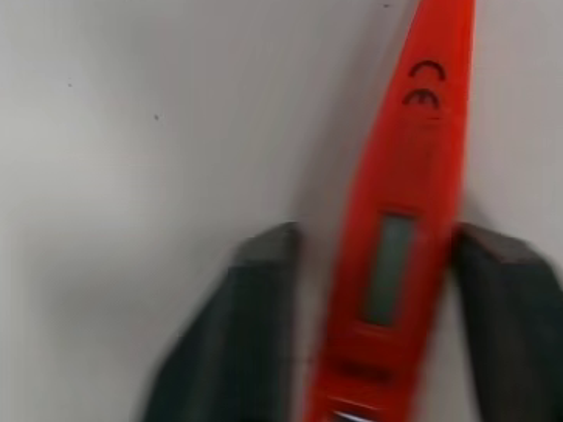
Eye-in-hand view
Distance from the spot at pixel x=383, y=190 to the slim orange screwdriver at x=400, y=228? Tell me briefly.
approx 0.007 meters
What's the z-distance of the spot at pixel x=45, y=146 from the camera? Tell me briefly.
Depth: 0.111 meters.
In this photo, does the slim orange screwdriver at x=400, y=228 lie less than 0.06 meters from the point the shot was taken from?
No.
